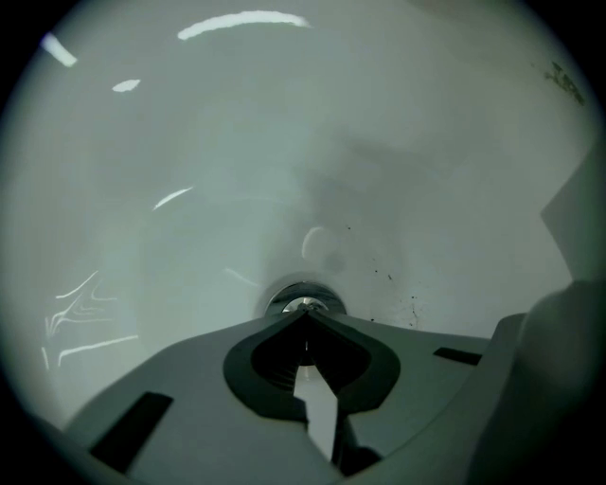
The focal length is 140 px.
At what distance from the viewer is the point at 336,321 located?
8.6 cm

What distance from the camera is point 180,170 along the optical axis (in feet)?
0.722

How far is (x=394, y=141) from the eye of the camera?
0.245 m

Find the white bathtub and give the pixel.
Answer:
(188, 188)

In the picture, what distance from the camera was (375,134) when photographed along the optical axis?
0.243 meters

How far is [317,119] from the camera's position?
0.782ft

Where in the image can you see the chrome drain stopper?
(305,301)

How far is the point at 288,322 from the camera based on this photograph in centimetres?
9.0

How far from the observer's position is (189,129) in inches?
8.71
